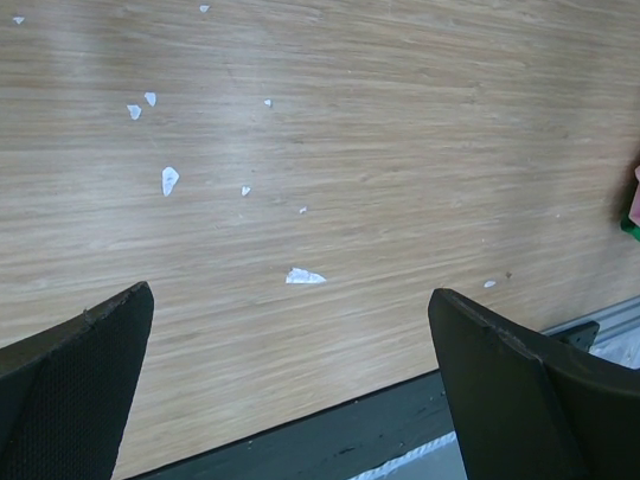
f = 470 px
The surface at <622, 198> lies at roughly 55.0 centimeters from the camera.
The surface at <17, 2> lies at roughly 18.6 centimeters from the camera.
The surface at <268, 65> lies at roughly 25.6 centimeters from the camera.
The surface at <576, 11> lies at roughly 37.1 centimeters from the camera.
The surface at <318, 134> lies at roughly 29.2 centimeters from the camera.
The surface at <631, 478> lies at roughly 6.5 centimeters from the camera.
